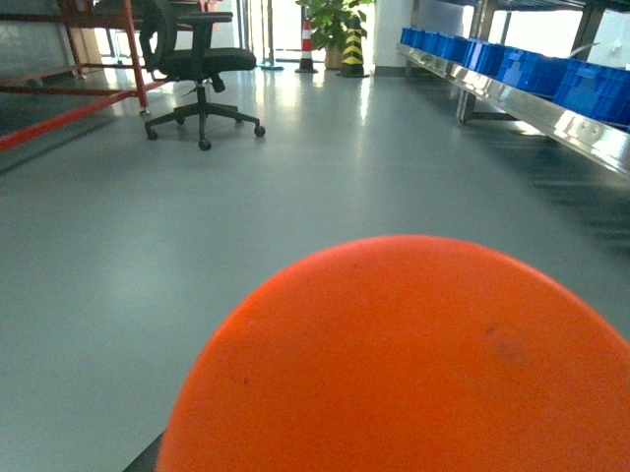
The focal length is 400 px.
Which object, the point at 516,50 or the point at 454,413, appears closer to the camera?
the point at 454,413

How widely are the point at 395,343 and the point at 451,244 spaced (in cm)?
2.9

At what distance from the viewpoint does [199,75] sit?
1971mm

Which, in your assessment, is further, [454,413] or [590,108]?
[590,108]

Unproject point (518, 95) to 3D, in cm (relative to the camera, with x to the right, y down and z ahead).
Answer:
(82.2, -62.5, 164.6)

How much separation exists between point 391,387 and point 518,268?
4.1cm

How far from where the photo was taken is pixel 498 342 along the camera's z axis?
0.259ft

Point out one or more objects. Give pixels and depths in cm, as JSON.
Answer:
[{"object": "orange dome", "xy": [405, 363], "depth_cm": 7.7}]

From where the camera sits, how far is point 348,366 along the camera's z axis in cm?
7.7

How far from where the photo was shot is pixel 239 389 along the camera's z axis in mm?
76

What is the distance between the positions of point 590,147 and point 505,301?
140.7 centimetres

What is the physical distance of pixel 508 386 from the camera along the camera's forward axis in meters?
0.074

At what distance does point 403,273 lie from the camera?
0.088 meters

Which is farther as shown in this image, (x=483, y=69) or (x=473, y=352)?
(x=483, y=69)

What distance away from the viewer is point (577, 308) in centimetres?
8.4

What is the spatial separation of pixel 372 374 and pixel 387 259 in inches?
1.03

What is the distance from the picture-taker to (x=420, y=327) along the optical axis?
0.081 m

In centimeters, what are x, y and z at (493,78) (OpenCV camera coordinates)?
(83.9, -81.5, 192.1)
